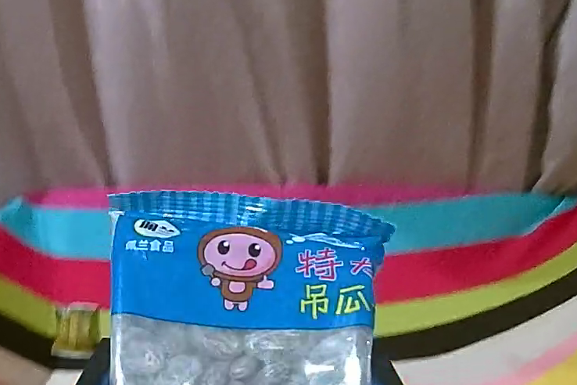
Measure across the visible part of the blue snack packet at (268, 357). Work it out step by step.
Actual size ≈ 5.9 cm
Edges: (111, 351), (368, 361)
Size in pixels = sqrt((368 - 111)^2 + (361 - 351)^2) = 257 px
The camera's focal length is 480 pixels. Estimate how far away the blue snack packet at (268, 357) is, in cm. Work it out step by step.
Distance from the camera = focal length * actual size / size in pixels = 480 * 5.9 / 257 = 11.0 cm
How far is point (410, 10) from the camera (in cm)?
47.2
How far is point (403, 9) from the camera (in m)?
0.47
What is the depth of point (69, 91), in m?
0.55
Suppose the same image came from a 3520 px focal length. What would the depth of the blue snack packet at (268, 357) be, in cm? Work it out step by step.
Distance from the camera = focal length * actual size / size in pixels = 3520 * 5.9 / 257 = 80.8 cm
